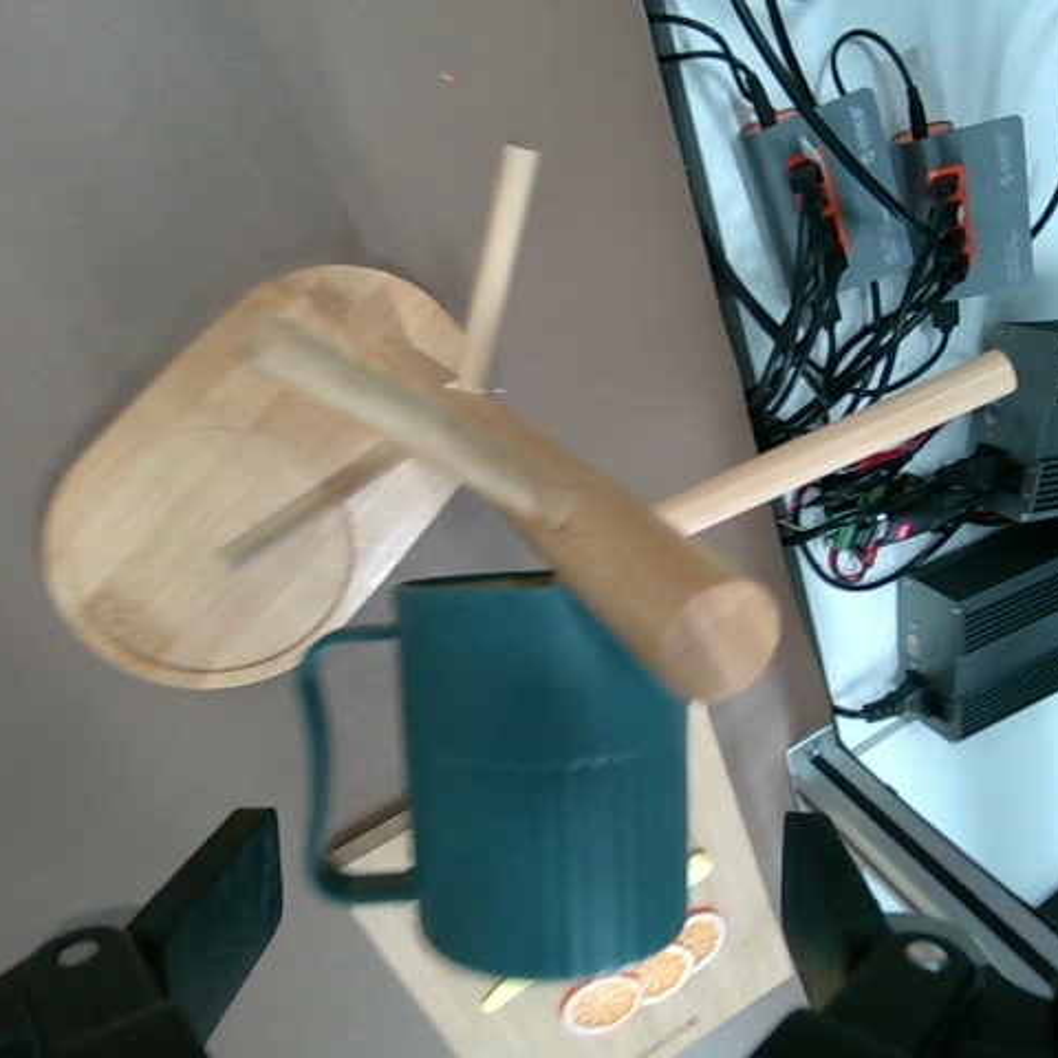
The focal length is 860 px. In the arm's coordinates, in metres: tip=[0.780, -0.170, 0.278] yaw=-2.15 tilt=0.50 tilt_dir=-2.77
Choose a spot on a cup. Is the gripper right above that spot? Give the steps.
Cup: pixel (534, 774)
Where the gripper would land: (462, 738)
Offset right in the picture ~ 0.014 m
Offset up in the picture ~ -0.008 m
Picture right, in the arm's axes = (cos(yaw), sin(yaw)) = (cos(-2.15), sin(-2.15)) = (-0.547, -0.837)
Picture up, in the arm's axes = (-sin(yaw), cos(yaw)) = (0.837, -0.547)
Move = offset right * picture right + offset up * picture up = 0.014 * (-0.547, -0.837) + (-0.008) * (0.837, -0.547) = (-0.014, -0.007) m
Target = tip + move = (0.780, -0.170) + (-0.014, -0.007) = (0.766, -0.177) m
Distance to move = sqrt((-0.014)**2 + (-0.007)**2) = 0.016 m
Lined up (within 0.02 m)? 0.016 < 0.02, so yes
